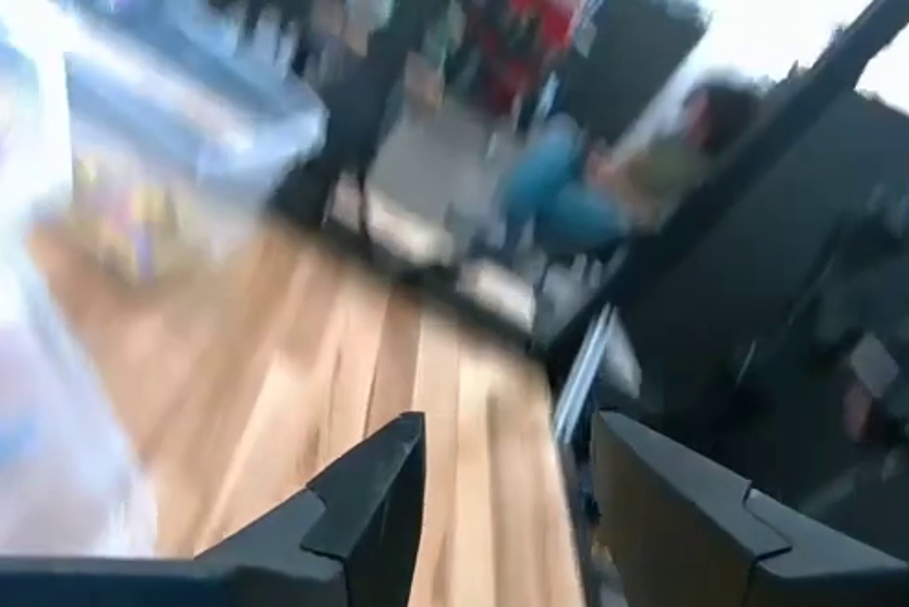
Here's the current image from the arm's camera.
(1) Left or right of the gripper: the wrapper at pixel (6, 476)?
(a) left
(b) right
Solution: (a)
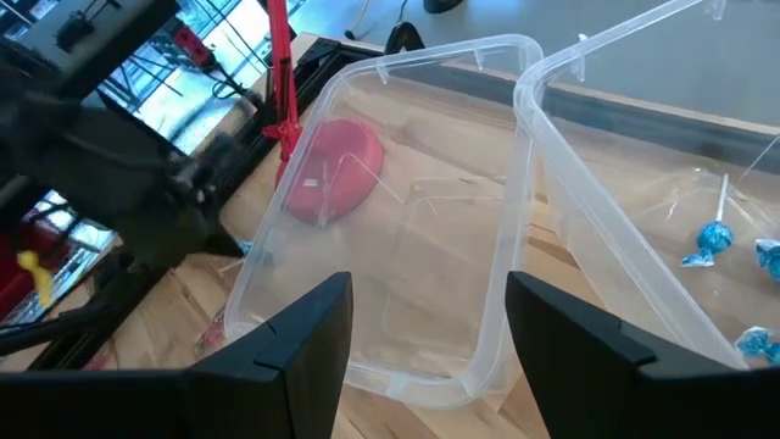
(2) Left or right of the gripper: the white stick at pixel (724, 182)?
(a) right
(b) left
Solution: (a)
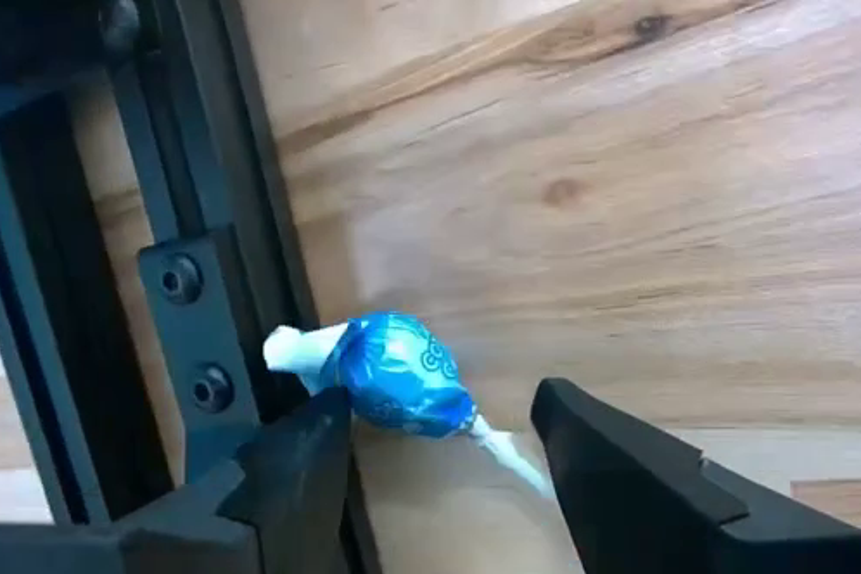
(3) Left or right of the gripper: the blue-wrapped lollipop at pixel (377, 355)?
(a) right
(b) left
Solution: (b)
